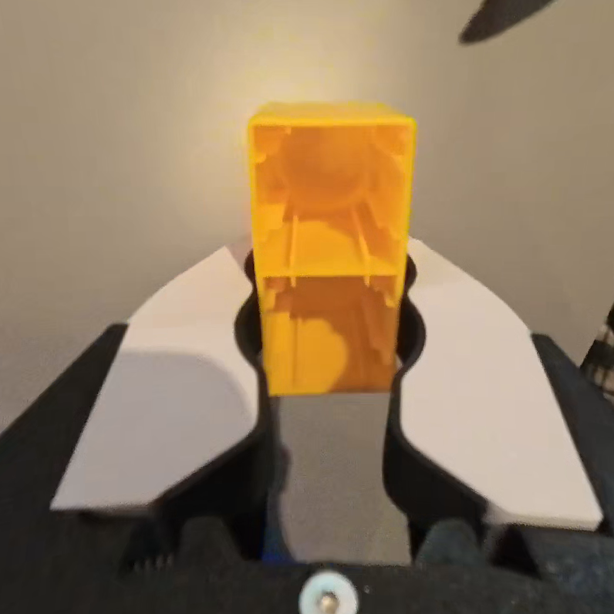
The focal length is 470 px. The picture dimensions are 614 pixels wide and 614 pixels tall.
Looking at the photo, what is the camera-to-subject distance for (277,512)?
313 millimetres

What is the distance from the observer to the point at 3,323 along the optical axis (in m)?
0.27

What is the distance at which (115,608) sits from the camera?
0.05m

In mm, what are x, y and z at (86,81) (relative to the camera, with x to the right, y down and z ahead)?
(-122, -128, 265)

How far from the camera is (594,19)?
1.046 ft

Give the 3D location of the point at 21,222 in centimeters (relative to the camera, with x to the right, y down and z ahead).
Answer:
(-15.5, -4.8, 26.7)

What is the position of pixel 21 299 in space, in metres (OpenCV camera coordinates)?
(-0.156, -0.006, 0.272)

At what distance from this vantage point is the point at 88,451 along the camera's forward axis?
0.236 feet

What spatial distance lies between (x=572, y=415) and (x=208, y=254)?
0.790 ft

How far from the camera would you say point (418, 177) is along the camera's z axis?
0.31 m

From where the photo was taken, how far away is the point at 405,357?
10.7cm

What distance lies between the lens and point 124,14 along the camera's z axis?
26.4 centimetres

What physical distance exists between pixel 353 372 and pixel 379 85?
0.807ft

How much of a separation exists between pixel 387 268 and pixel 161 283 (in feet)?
0.70

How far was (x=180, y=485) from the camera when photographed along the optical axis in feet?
0.22
